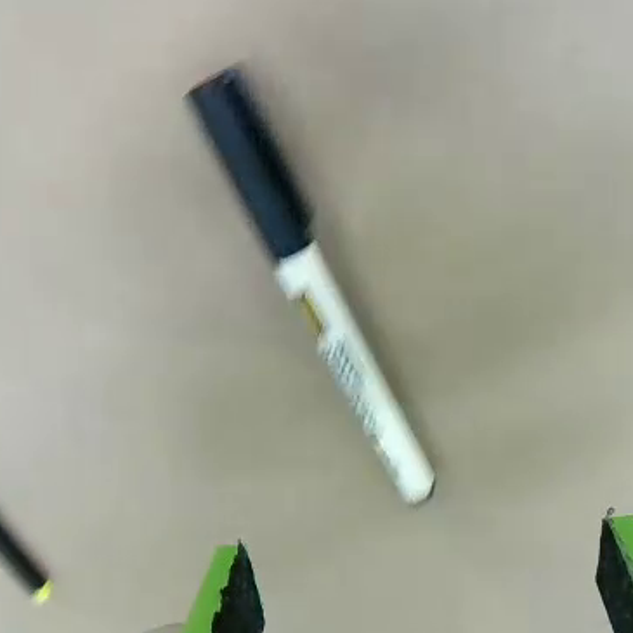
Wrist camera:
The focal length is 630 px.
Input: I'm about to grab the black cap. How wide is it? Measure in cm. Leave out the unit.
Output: 1.4
